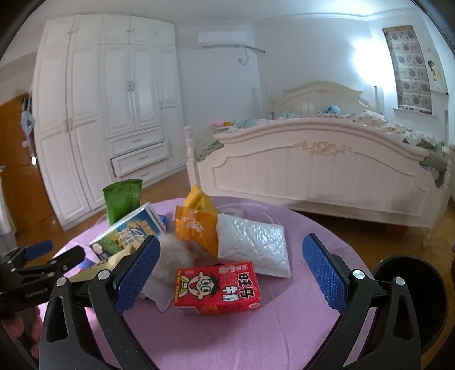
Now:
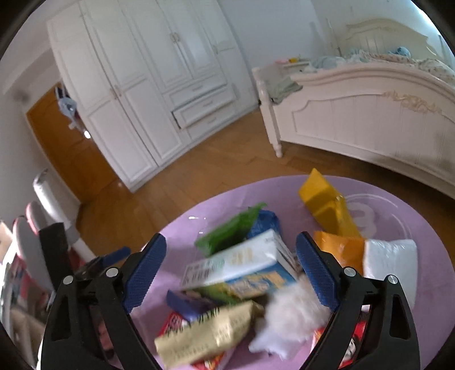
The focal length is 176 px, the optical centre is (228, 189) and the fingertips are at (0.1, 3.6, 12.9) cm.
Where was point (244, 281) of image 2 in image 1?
[127, 229]
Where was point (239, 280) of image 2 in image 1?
[124, 227]
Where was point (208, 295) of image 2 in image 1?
[107, 248]
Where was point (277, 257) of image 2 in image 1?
[146, 209]
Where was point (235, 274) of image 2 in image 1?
[122, 222]
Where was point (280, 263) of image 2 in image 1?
[148, 213]
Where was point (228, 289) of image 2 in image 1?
[118, 238]
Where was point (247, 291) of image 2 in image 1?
[130, 240]
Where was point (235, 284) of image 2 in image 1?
[122, 232]
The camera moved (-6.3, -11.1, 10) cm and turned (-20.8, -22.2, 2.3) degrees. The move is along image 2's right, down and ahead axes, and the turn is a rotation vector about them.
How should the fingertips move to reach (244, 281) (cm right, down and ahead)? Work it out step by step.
Match in image 1: (127, 229)
Lens distortion: significant, but it mostly cancels in the depth
With the camera's turn undone = (127, 229) rotated by (20.8, 22.2, -2.3) degrees = (206, 165)
Disparity in y = 165 - 281 = -116 px
Pixels from centre = 165 - 189 = -24 px
Depth = (focal length * move down - pixels from centre * move ahead) / disparity = (176 * (-11.1) - (-24) * 10) / (-116) = (-1953.6 - (-240)) / (-116) = -1713.6 / (-116) = 14.8 cm
Right of the camera ≈ 1.4 cm
Down from the camera ≈ 8.5 cm
Offset = (right, down, depth) - fingertips = (1.4, 8.5, 14.8) - (0.1, 3.6, 12.9) = (1.3, 4.9, 1.9) cm
Is that point where the fingertips would close? no
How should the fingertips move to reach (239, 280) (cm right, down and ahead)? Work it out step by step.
Match in image 1: (124, 227)
Lens distortion: significant, but it mostly cancels in the depth
With the camera's turn undone = (124, 227) rotated by (20.8, 22.2, -2.3) degrees = (203, 163)
Disparity in y = 163 - 280 = -117 px
Pixels from centre = 163 - 189 = -26 px
Depth = (focal length * move down - pixels from centre * move ahead) / disparity = (176 * (-11.1) - (-26) * 10) / (-117) = (-1953.6 - (-260)) / (-117) = -1693.6 / (-117) = 14.5 cm
Right of the camera ≈ 1.0 cm
Down from the camera ≈ 8.3 cm
Offset = (right, down, depth) - fingertips = (1.0, 8.3, 14.5) - (0.1, 3.6, 12.9) = (0.9, 4.7, 1.6) cm
Is that point where the fingertips would close? no
